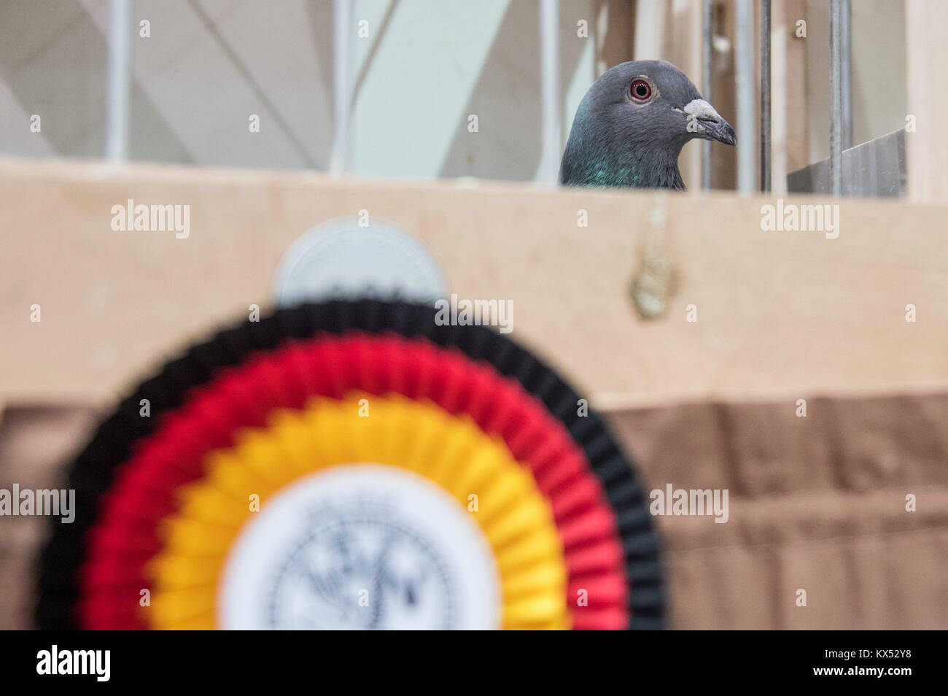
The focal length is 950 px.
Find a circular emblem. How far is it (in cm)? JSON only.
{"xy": [361, 557], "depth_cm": 18.7}
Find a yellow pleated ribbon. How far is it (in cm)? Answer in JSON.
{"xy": [342, 446], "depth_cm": 18.7}
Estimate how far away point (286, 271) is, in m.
0.233
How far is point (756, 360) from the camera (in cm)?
26.0
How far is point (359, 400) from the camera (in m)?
0.190
